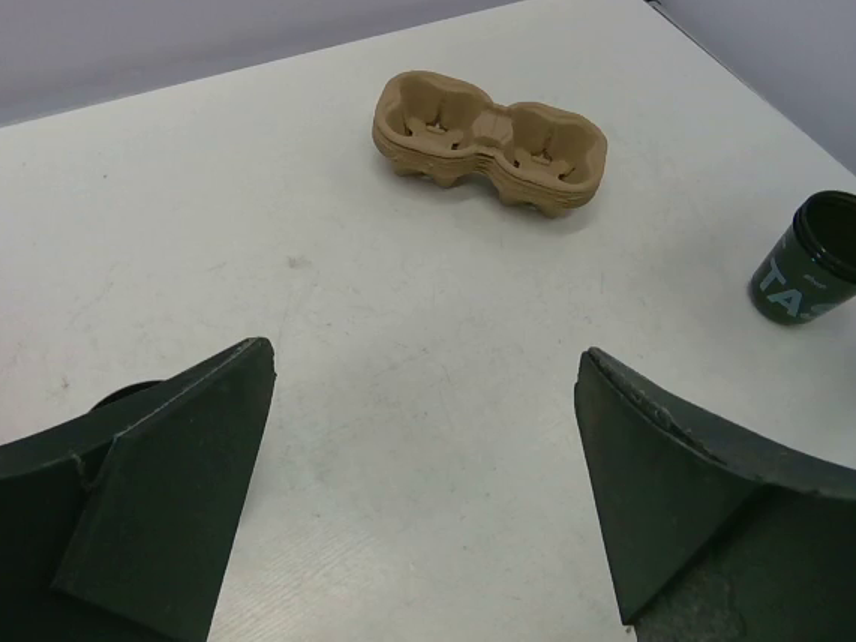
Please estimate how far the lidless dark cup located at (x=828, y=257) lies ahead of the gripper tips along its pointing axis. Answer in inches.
about 9.2 in
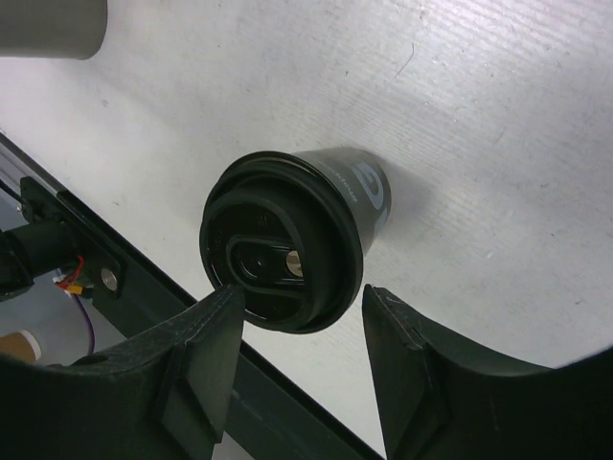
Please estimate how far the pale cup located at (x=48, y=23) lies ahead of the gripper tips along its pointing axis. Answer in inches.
about 9.1 in
